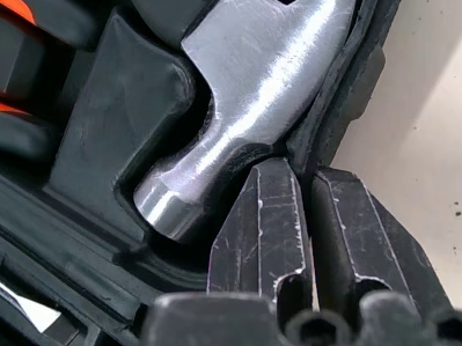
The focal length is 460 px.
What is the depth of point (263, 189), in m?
0.088
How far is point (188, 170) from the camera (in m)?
0.111
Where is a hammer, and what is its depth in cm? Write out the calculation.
Position in the image: (273, 72)
Opposite edges: (204, 17), (312, 100)
Size in the image = sqrt((312 - 204)**2 + (100 - 17)**2) = 136 px
Actual size ~ 3.2 cm
Depth = focal length * actual size / size in the image = 460 * 3.2 / 136 = 10.8 cm
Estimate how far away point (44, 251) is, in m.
0.117
